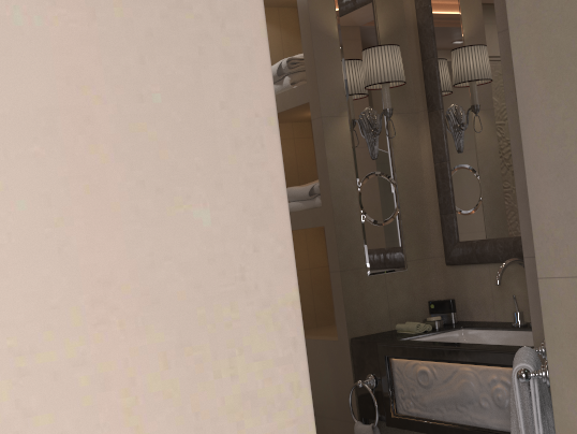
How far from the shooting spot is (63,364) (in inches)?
21.8

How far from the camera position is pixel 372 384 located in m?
3.78

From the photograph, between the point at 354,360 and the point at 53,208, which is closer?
the point at 53,208

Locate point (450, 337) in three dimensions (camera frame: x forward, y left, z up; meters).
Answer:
(3.81, -0.66, -0.49)

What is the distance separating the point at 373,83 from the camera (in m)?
3.88

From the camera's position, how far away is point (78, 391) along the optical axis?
1.82 ft

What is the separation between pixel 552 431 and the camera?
2.27 meters

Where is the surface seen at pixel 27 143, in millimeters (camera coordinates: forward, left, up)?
(553, 149, 42)

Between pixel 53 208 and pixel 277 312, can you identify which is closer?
pixel 53 208

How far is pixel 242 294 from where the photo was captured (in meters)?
0.61

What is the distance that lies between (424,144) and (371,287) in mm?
681

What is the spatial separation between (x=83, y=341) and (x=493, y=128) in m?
3.35

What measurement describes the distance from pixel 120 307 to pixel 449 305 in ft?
11.5

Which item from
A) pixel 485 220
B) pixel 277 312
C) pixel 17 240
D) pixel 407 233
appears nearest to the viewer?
pixel 17 240

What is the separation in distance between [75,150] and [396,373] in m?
3.17

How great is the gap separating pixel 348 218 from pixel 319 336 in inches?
23.9

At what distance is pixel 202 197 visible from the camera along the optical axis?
0.60 meters

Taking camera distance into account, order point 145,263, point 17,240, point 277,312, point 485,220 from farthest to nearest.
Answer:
point 485,220
point 277,312
point 145,263
point 17,240

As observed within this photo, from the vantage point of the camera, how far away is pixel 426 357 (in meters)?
3.41

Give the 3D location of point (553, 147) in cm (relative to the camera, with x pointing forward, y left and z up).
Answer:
(176, -50, 13)

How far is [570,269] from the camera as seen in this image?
1.75 metres

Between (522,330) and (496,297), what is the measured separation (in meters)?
0.32

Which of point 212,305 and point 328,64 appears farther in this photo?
point 328,64
